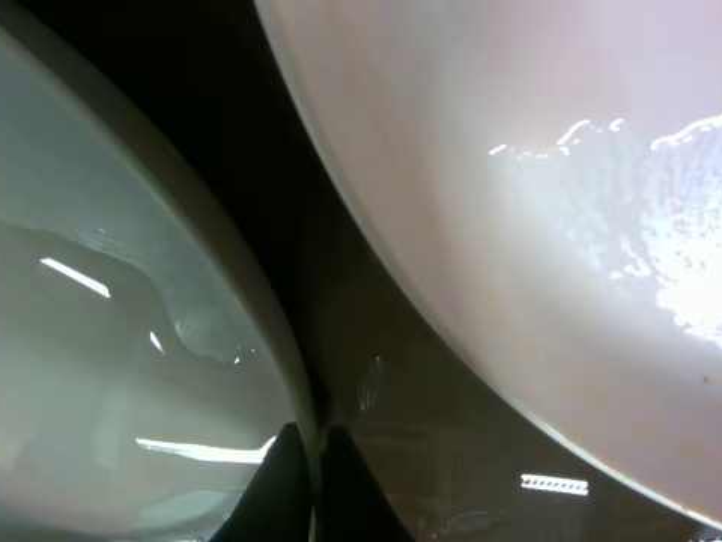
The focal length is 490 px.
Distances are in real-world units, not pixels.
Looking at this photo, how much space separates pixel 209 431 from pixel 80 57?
0.257 feet

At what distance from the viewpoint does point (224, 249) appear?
7.9 cm

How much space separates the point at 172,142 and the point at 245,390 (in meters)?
0.051

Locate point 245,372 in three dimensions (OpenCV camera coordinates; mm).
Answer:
(-23, 20, 95)

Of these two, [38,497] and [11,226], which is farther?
[38,497]

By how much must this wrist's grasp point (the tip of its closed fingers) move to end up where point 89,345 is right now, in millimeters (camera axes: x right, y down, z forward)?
(-47, -19, 2)

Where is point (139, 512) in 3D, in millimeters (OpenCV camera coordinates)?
(-62, 68, 131)

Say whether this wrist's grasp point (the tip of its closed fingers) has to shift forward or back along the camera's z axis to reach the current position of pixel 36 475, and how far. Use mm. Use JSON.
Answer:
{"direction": "forward", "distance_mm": 34}

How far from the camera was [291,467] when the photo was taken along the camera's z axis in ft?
0.241

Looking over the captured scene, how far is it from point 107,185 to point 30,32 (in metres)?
0.024

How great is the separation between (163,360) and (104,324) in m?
0.014

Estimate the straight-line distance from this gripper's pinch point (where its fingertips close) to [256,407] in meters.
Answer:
0.015

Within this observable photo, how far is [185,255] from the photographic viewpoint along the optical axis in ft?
0.264

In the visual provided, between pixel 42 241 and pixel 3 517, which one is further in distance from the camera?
pixel 3 517

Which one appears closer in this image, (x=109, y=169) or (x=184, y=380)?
(x=109, y=169)

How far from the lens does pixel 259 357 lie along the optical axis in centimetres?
9.1

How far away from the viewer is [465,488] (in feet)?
0.362

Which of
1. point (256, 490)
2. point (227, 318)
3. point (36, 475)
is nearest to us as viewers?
point (256, 490)

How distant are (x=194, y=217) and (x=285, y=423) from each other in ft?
0.156

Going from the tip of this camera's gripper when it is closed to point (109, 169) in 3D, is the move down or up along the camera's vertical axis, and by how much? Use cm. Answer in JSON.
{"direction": "up", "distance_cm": 5.1}

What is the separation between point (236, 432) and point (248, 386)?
0.051 ft

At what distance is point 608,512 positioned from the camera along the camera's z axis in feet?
0.352

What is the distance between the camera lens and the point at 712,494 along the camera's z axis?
9.3 centimetres

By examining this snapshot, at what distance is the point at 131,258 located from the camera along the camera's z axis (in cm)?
8.3

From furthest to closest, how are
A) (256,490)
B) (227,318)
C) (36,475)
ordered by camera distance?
1. (36,475)
2. (227,318)
3. (256,490)

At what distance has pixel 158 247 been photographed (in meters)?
0.081

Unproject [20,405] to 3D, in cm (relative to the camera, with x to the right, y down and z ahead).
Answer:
(-8.5, 3.4, 11.4)
